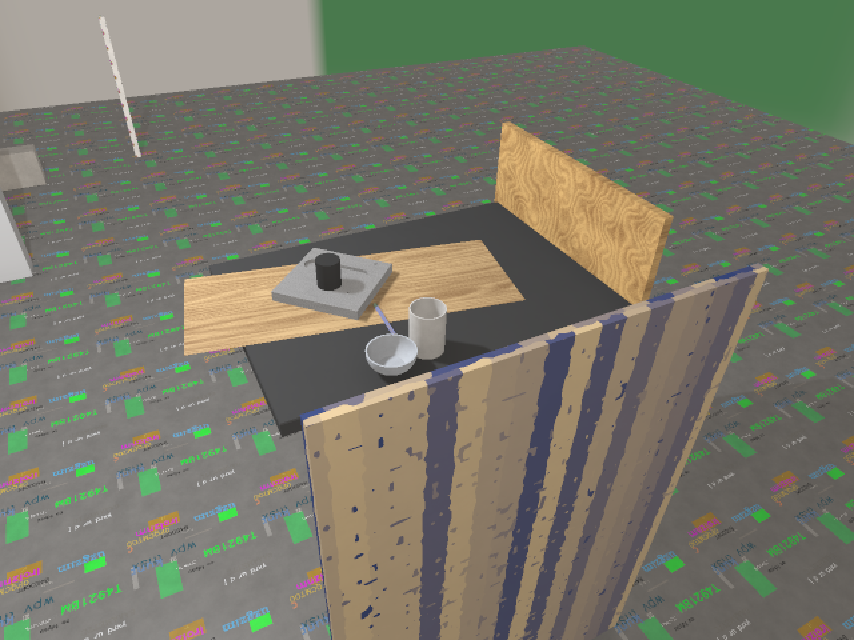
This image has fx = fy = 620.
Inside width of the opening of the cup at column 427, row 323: 60 mm
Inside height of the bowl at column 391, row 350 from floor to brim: 33 mm
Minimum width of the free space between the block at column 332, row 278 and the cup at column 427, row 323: 118 mm
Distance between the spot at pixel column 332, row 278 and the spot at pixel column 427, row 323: 253 mm
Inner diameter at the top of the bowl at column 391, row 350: 82 mm
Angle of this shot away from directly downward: 53 degrees
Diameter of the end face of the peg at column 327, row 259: 48 mm
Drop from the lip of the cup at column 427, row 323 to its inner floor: 81 mm
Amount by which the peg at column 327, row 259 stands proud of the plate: 57 mm
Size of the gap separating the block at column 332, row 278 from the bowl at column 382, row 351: 104 mm
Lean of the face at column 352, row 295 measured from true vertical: 90 degrees
